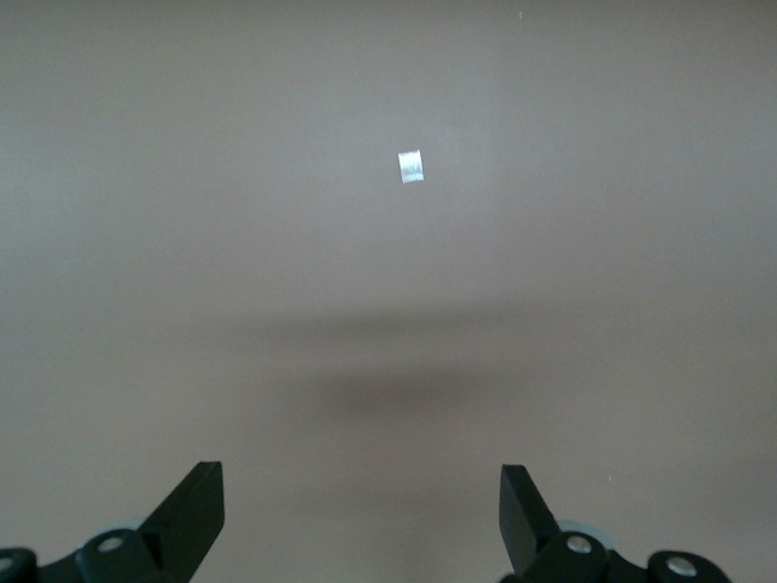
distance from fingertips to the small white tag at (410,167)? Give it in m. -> 0.42
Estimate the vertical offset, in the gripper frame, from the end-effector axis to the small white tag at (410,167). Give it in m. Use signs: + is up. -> 0.17
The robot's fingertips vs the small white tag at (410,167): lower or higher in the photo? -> lower
